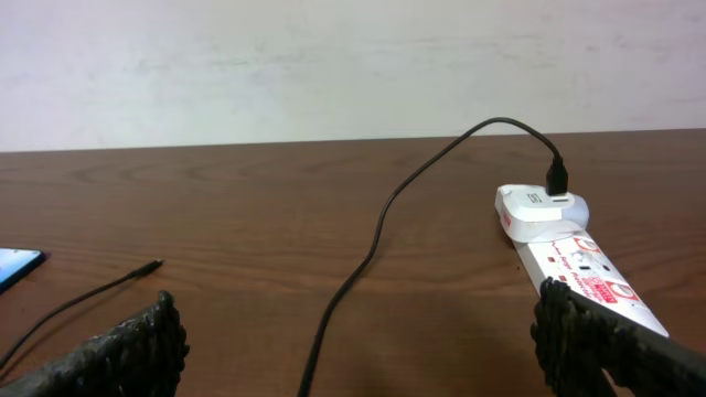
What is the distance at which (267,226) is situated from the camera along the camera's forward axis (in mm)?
421

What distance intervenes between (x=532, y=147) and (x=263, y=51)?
442 mm

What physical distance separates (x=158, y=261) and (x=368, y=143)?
0.36 m

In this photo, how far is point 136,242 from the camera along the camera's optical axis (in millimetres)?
415

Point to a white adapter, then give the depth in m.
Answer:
[542,207], 0.313 m

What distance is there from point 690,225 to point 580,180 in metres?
0.12

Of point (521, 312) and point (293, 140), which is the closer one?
point (521, 312)

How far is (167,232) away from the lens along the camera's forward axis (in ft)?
1.40

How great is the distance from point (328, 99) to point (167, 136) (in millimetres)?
308

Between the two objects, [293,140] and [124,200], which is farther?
[293,140]

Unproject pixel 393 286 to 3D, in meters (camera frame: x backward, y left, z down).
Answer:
(-0.326, -0.040, 0.082)

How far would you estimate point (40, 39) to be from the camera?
58.0 cm

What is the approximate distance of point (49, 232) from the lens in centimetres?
44.6

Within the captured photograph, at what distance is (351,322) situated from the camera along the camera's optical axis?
0.967ft

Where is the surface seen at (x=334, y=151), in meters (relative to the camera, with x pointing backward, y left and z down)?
(-0.587, 0.024, -0.074)

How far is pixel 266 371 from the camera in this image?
26.4cm

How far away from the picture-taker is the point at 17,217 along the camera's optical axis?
484 mm

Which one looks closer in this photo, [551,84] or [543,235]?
[543,235]

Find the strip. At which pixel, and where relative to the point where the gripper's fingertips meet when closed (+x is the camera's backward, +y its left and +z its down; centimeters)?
(584, 270), offset (-19.1, -18.9, 2.5)
